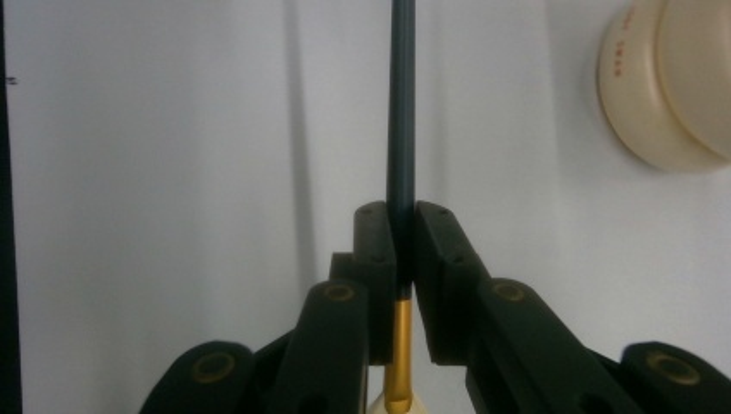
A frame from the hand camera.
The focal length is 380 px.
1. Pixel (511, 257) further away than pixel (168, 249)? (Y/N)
Y
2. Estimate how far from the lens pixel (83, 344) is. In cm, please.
around 14.1 cm
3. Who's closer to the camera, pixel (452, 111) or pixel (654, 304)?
pixel (452, 111)
